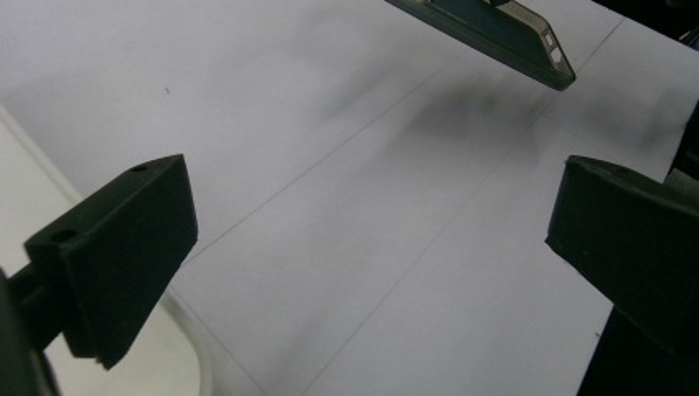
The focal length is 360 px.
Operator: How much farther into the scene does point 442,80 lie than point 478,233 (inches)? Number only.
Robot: 3.1
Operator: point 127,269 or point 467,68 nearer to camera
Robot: point 127,269
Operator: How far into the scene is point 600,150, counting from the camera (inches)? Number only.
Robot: 11.8
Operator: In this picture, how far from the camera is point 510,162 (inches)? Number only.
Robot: 10.9
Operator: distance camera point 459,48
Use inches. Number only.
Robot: 13.6
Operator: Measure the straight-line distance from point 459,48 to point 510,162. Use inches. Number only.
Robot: 5.4
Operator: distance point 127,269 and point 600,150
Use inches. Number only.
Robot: 13.8
